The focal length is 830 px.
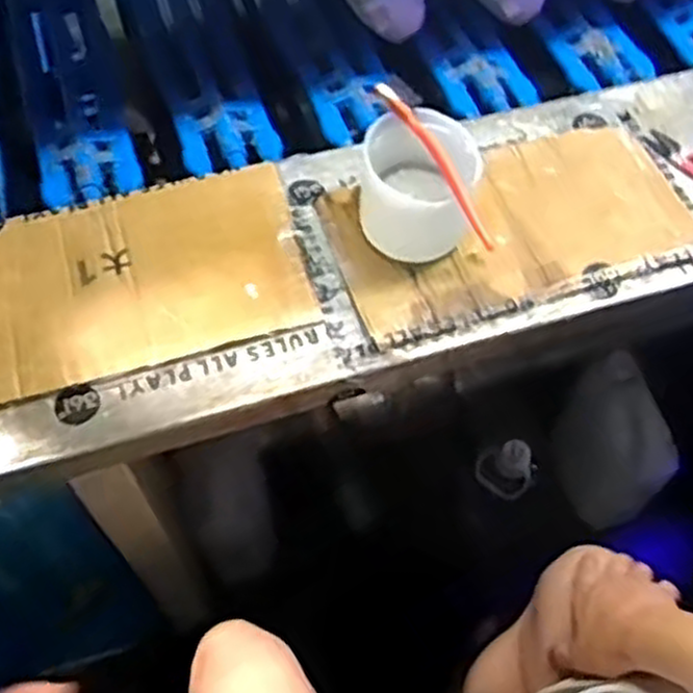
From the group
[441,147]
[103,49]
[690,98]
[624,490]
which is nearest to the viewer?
[441,147]

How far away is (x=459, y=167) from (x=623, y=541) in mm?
894

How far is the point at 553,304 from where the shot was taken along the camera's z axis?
2.247ft

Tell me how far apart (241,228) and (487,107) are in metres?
0.316

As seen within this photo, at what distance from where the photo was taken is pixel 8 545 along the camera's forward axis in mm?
742

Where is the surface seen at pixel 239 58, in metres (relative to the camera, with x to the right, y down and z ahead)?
(-0.115, -0.310, 0.885)

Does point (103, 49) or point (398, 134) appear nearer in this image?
point (398, 134)

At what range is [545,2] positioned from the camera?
91.9cm

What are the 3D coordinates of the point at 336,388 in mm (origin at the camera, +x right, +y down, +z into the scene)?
(-8, 33, 658)

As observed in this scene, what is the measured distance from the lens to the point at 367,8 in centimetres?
85.8

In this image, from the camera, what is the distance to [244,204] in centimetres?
72.1

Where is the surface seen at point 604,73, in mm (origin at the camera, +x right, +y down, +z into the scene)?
(276, -293, 880)

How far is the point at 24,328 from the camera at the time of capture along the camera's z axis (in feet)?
2.159

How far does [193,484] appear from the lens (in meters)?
1.089

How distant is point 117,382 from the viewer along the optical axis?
0.641 metres

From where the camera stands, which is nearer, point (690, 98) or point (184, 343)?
point (184, 343)

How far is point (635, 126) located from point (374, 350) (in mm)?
362

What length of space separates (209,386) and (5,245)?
22.1 cm

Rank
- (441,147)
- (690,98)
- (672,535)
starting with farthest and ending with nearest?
(672,535) > (690,98) > (441,147)

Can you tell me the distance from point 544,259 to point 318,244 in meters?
0.193

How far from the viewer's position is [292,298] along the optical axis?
67.6cm

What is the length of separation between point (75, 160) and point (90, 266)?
0.154 m

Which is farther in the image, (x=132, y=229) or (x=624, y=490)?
(x=624, y=490)
